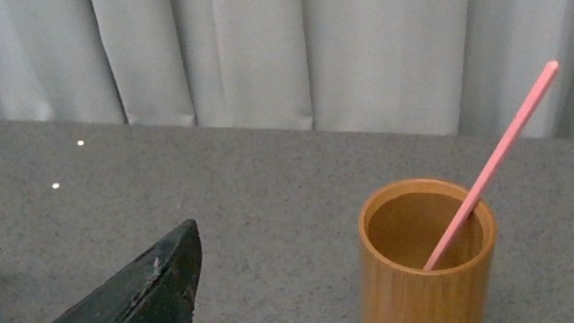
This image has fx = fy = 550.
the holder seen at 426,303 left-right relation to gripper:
right
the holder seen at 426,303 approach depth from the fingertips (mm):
132
